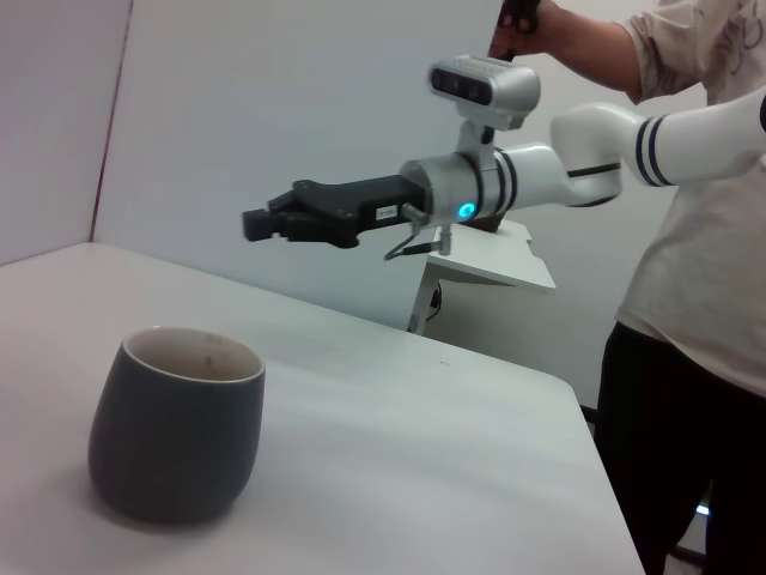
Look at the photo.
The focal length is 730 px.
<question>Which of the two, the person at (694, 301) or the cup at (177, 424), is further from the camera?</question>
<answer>the person</answer>
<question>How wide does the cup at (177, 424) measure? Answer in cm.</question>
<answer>8.9 cm</answer>
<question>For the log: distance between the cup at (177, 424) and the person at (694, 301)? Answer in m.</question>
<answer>0.666 m</answer>
